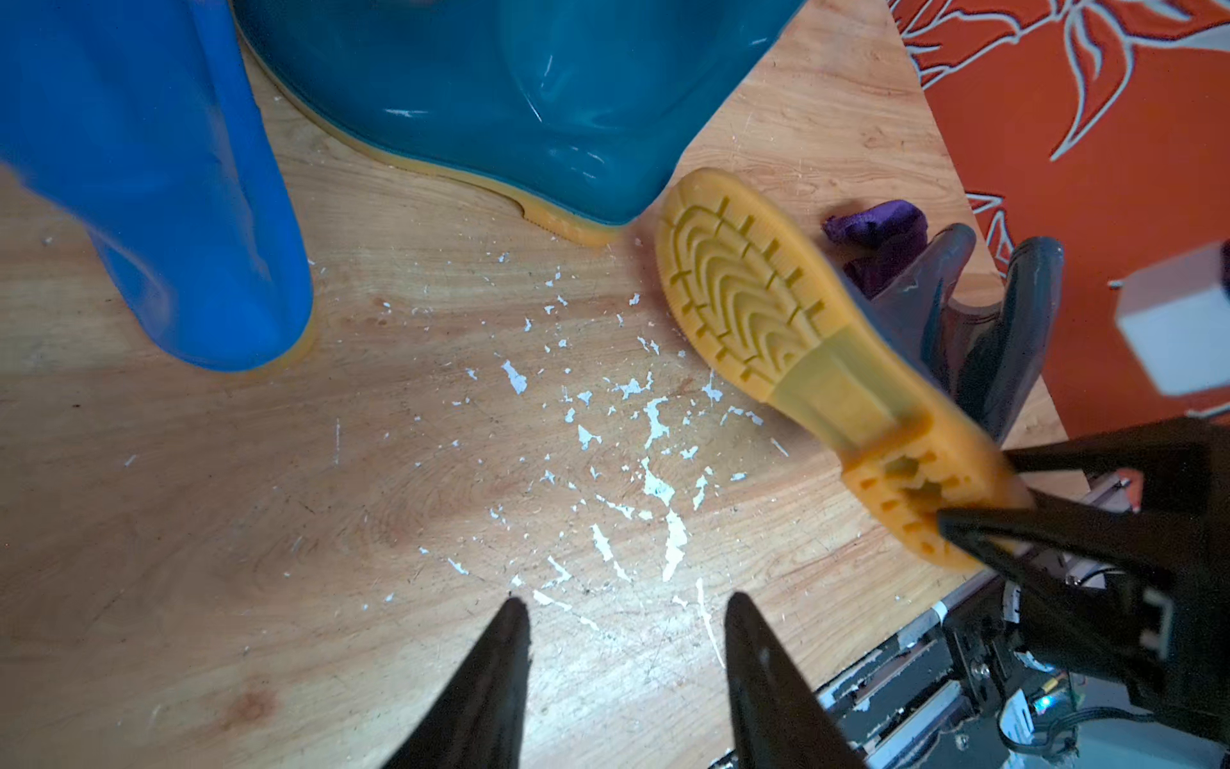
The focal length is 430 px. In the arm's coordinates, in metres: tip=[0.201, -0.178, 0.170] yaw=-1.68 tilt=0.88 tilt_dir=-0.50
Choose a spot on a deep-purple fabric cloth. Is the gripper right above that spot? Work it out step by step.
Deep-purple fabric cloth: pixel (890, 228)
Where the gripper would land: (500, 566)
Offset right in the image ≈ 0.332 m
Offset up in the image ≈ 0.269 m
Image right, in the arm's axes = (cos(yaw), sin(yaw)) = (cos(-1.68), sin(-1.68)) = (-0.109, -0.994)
Image up, in the arm's axes = (-sin(yaw), cos(yaw)) = (0.994, -0.109)
Move = offset right * image right + offset up * image up = 0.332 * (-0.109, -0.994) + 0.269 * (0.994, -0.109) = (0.231, -0.359) m
Goal = tip + move = (0.201, -0.178) + (0.231, -0.359) = (0.432, -0.537) m
Length of the move = sqrt(0.231^2 + (-0.359)^2) = 0.427 m
Lined up (within 0.02 m)? 0.427 >= 0.02, so no
